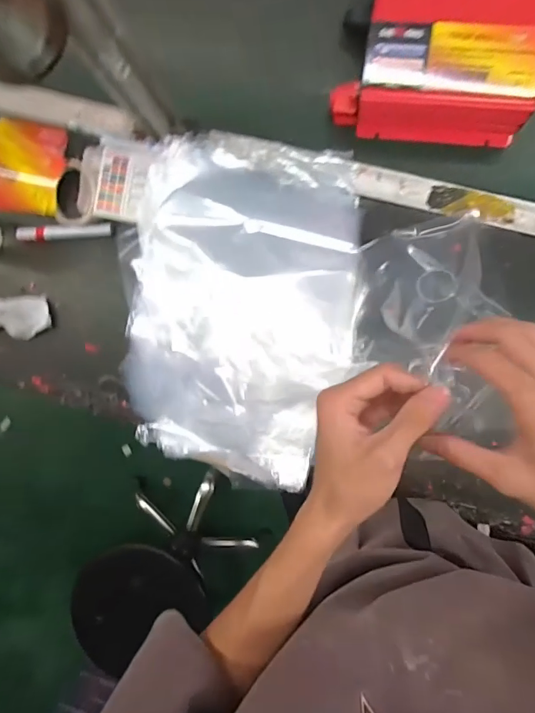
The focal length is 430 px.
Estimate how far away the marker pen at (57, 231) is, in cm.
62.0
